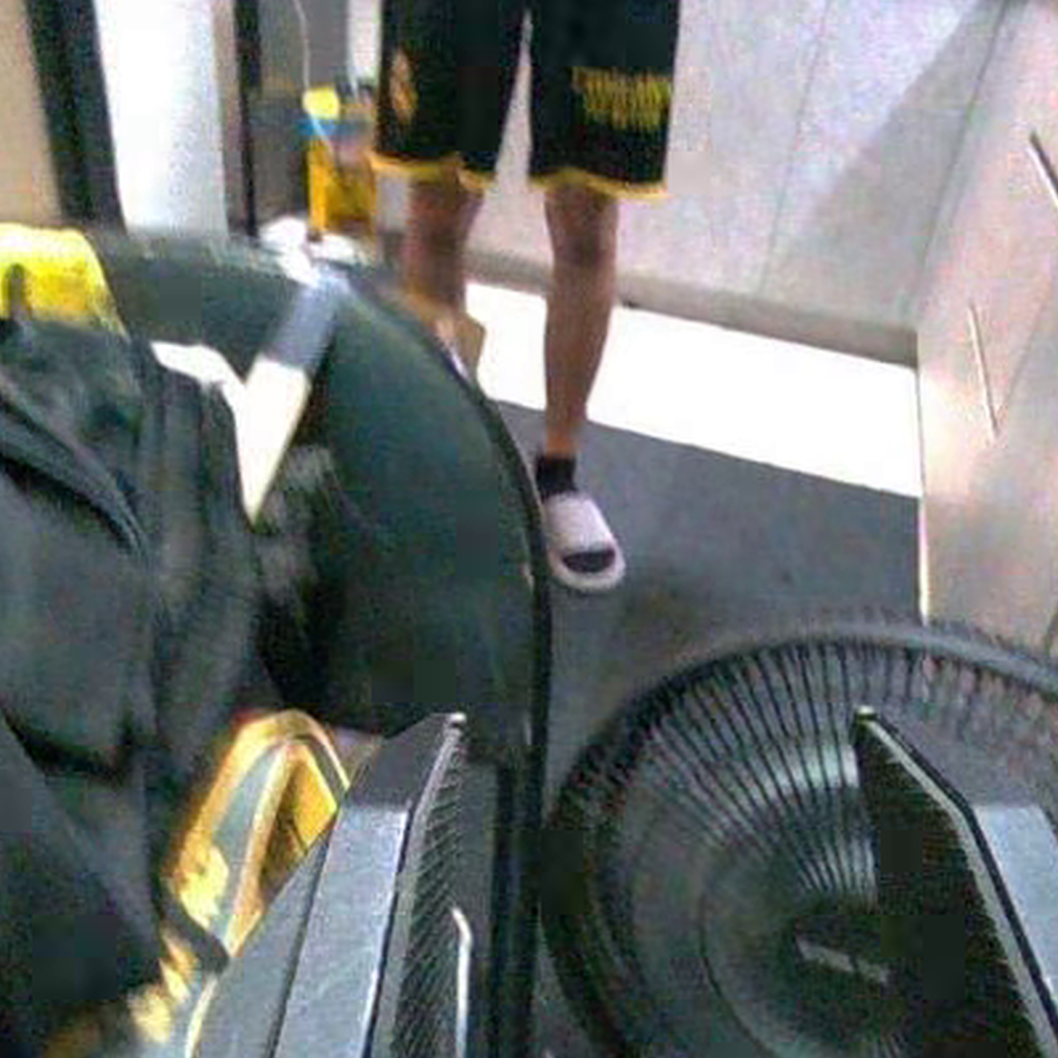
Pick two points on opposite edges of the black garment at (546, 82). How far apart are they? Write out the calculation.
Actual size ≈ 32.1 cm
Opposite edges: (383, 76), (669, 88)
Size in the image = √((669 - 383)² + (88 - 76)²) = 286 px
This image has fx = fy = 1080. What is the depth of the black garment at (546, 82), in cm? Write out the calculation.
Depth = focal length × actual size / size in the image = 1080 × 32.1 / 286 = 121.2 cm
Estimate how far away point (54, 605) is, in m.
0.22
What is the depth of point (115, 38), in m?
1.04
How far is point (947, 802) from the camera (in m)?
0.09
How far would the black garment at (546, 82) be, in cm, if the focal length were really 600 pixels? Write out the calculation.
Depth = focal length × actual size / size in the image = 600 × 32.1 / 286 = 67.3 cm
